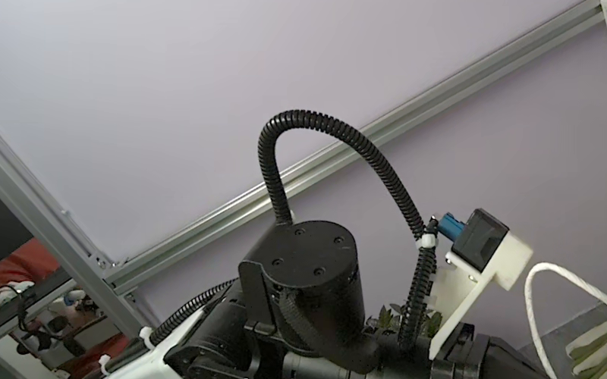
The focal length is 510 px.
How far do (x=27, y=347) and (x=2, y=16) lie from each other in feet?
1.678

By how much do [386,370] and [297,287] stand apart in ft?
0.285

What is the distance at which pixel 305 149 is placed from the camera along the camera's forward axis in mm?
697

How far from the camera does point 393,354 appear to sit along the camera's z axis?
0.330m

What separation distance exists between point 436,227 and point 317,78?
0.385m

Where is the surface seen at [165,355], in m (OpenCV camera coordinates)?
(-0.101, 0.121, 0.427)

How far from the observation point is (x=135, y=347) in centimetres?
51.3

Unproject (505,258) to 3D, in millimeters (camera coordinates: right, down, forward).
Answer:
(124, 40, 293)

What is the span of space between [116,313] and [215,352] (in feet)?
1.493

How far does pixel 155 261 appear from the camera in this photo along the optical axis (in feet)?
2.450

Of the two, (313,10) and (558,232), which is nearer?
(313,10)

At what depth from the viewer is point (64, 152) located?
28.65 inches

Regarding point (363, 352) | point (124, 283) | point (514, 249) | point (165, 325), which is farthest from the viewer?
point (124, 283)

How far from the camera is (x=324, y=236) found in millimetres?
325

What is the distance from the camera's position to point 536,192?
68.5 cm

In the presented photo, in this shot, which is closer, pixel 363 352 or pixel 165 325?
pixel 363 352

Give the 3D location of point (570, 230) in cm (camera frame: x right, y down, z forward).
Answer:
(40.1, 5.8, 69.8)

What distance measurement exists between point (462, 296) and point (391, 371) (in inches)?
2.56

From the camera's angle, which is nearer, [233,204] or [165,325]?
[165,325]

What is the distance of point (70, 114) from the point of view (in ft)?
2.328

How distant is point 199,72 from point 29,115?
0.210 meters

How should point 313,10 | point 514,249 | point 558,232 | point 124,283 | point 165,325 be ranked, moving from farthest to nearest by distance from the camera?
point 124,283
point 558,232
point 313,10
point 165,325
point 514,249

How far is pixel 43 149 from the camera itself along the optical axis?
72.8cm
